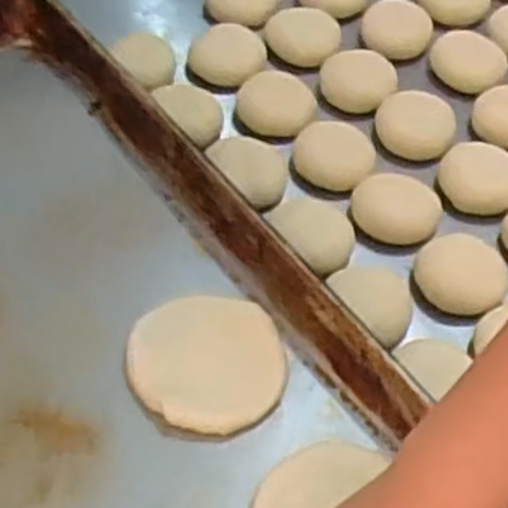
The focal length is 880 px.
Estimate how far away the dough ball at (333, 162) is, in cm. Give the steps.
Edges: (290, 157), (376, 157)
Physical size ~ 6.9 cm
Apparent size = 376 - 290 = 86 px
Depth = focal length * physical size / apparent size = 880 * 6.9 / 86 = 70.6 cm
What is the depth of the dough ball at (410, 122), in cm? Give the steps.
Edges: (373, 127), (456, 127)
Physical size ~ 7.0 cm
Apparent size = 456 - 373 = 83 px
Depth = focal length * physical size / apparent size = 880 * 7.0 / 83 = 74.2 cm
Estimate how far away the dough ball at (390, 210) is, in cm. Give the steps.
Edges: (349, 210), (442, 210)
Physical size ~ 7.2 cm
Apparent size = 442 - 349 = 93 px
Depth = focal length * physical size / apparent size = 880 * 7.2 / 93 = 68.1 cm
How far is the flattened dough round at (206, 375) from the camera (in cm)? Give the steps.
Edges: (125, 366), (287, 366)
Physical size ~ 10.2 cm
Apparent size = 287 - 125 = 162 px
Depth = focal length * physical size / apparent size = 880 * 10.2 / 162 = 55.4 cm
